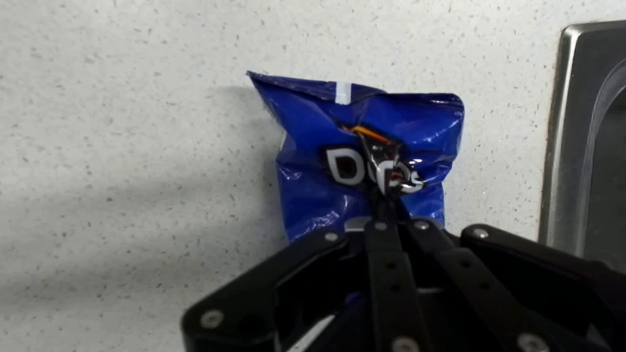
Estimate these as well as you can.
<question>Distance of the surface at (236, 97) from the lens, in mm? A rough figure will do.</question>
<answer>Close to 205 mm.</answer>
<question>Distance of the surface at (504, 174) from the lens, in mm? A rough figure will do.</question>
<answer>259 mm.</answer>
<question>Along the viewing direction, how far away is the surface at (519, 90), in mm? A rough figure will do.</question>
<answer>249 mm or so.</answer>
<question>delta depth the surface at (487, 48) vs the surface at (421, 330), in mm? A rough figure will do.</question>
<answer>Estimated 162 mm.</answer>
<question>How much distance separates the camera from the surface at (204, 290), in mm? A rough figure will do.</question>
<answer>The surface at (204, 290) sits about 218 mm away.</answer>
